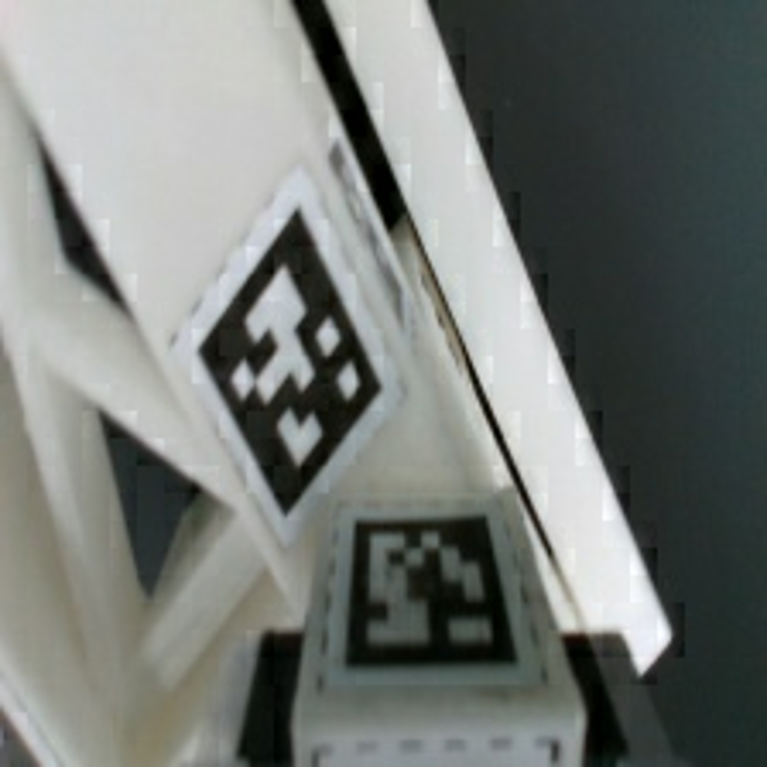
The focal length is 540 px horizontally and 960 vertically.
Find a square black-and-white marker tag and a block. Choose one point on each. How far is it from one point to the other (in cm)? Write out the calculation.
Square black-and-white marker tag: pixel (285, 354), depth ≈ 8.1 cm
Block: pixel (433, 638), depth ≈ 6.4 cm
Offset across the image ≈ 2.8 cm
Depth offset = 8.1 - 6.4 = 1.7 cm
Distance = √(offset across the image² + depth offset²) = √(2.8² + 1.7²) = 3.3 cm
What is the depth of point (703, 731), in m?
0.22
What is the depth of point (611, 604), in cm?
17.0
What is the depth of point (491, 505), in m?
0.08
